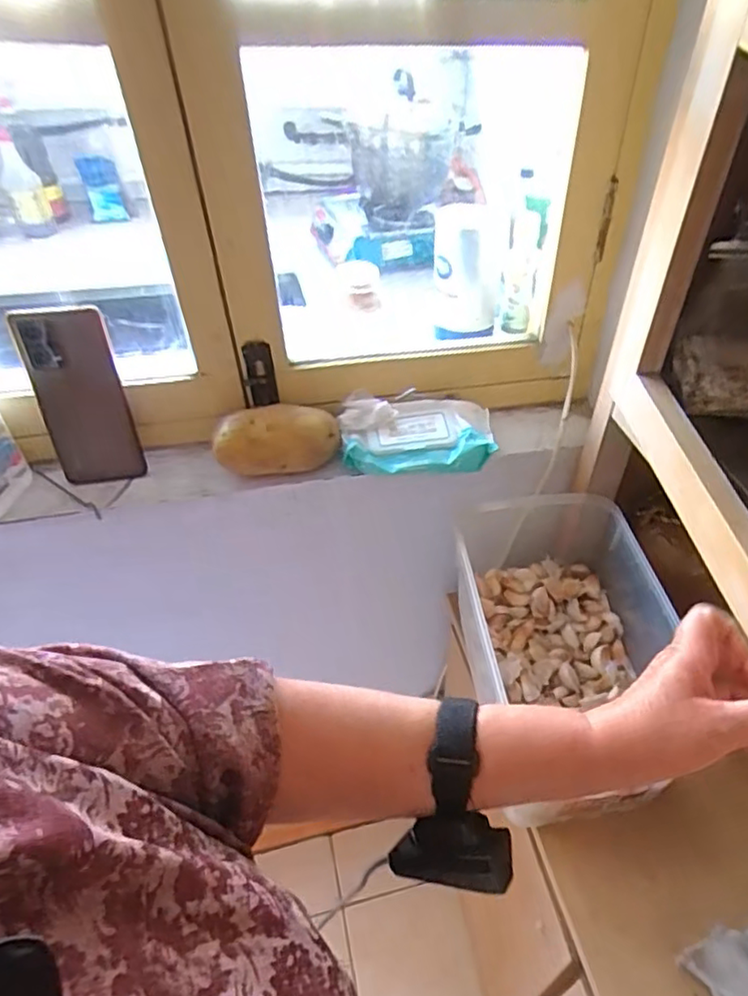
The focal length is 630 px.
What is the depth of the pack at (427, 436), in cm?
69.3
